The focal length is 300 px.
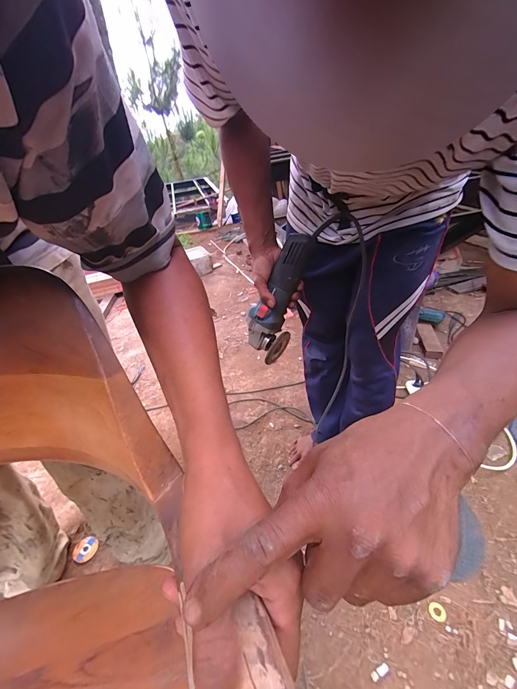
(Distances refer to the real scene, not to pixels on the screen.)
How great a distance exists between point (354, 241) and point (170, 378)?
0.503m

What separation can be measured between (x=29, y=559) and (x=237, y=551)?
77.6 centimetres

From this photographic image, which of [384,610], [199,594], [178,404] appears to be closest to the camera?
[199,594]

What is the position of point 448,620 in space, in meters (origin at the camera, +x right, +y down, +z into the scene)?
(0.413, 0.600, 0.649)

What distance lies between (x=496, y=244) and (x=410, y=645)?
80.6 centimetres

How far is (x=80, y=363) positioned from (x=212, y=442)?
0.410ft

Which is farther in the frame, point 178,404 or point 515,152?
point 515,152

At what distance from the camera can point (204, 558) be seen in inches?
6.12

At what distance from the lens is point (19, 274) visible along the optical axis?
0.785 ft

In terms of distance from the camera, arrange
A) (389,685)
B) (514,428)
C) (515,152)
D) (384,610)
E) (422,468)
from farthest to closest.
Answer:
(514,428) → (384,610) → (389,685) → (515,152) → (422,468)

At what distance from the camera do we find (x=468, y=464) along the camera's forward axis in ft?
0.595

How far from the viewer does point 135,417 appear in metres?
0.241

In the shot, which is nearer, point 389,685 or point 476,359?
point 476,359

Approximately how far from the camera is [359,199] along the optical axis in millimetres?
555

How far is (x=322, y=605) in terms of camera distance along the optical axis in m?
0.158

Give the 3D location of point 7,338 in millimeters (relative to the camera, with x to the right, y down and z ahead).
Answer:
(-219, -6, 255)

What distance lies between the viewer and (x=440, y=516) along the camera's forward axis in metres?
0.161

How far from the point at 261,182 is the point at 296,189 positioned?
0.158 m

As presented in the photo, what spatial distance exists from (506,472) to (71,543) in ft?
4.285

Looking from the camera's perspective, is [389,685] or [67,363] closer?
[67,363]

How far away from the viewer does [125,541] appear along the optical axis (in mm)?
703

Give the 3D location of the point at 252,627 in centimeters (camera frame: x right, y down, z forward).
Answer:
(-0.4, 15.6, 16.3)

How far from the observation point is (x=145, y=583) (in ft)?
1.267
